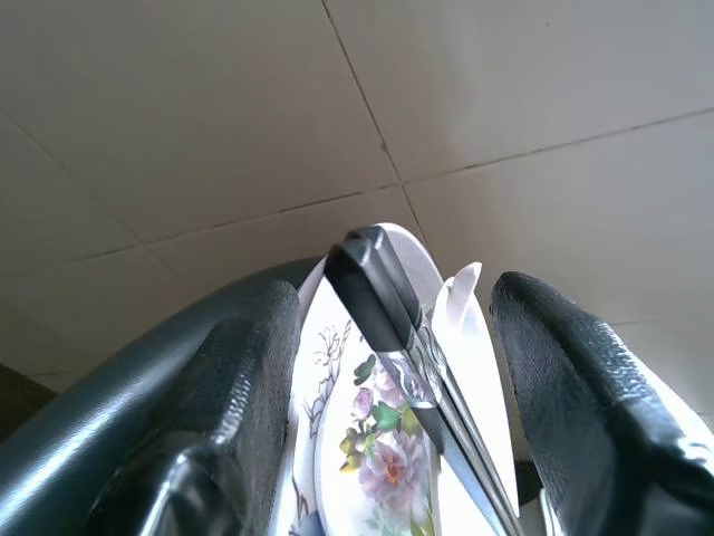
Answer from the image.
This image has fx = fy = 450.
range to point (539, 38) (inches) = 9
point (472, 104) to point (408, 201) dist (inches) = 4
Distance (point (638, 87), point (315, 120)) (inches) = 7
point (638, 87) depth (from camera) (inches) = 9
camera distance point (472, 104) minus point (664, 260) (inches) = -3
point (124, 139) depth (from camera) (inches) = 13
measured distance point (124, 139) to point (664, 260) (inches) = 16
